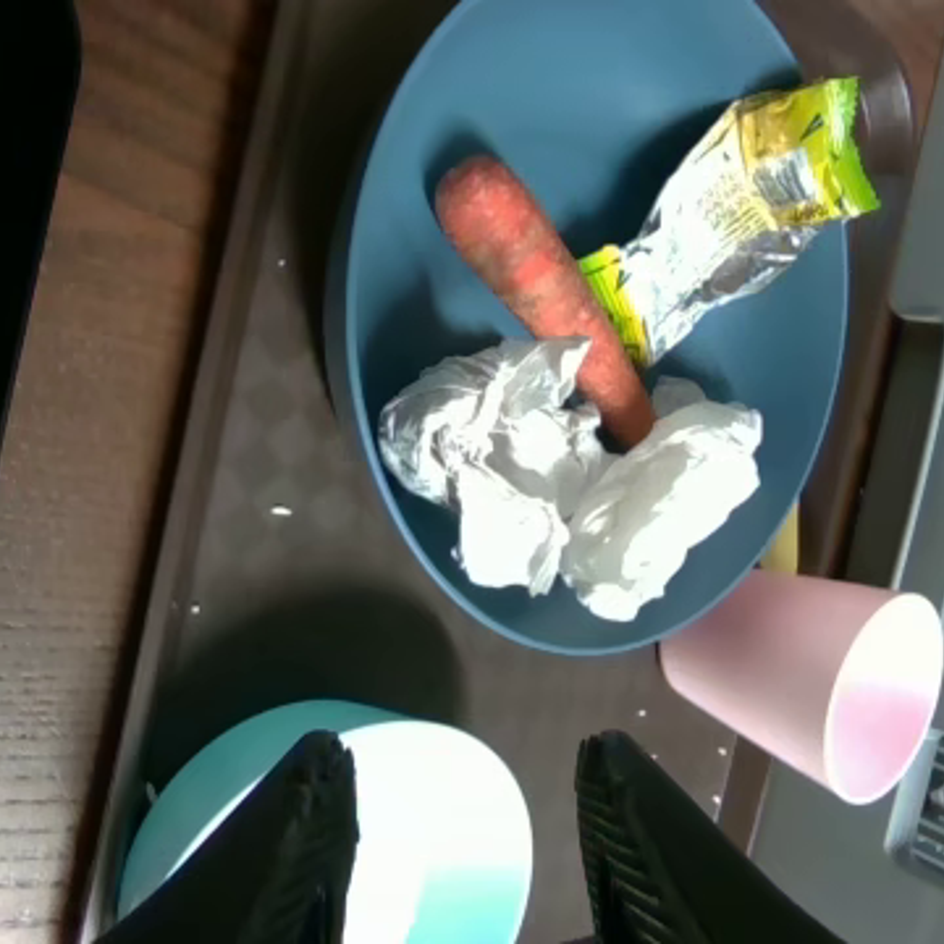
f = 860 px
**Question:** If you convert top-origin pixel y to y-up coordinates using y' = height - y, which has the larger y', the sausage or the pink cup?
(A) the sausage
(B) the pink cup
**Answer:** A

**Question:** Scanning this photo from top to bottom, which of the sausage or the pink cup do you reach last?
(A) the pink cup
(B) the sausage
**Answer:** A

**Question:** If the sausage and the pink cup swapped places, which way would the sausage have to move across the image, left or right?
(A) left
(B) right
**Answer:** B

**Question:** If the aim is to nudge the sausage so it ends up nearer the pink cup, should the gripper contact the sausage on its right or left side from the camera's perspective?
(A) right
(B) left
**Answer:** B

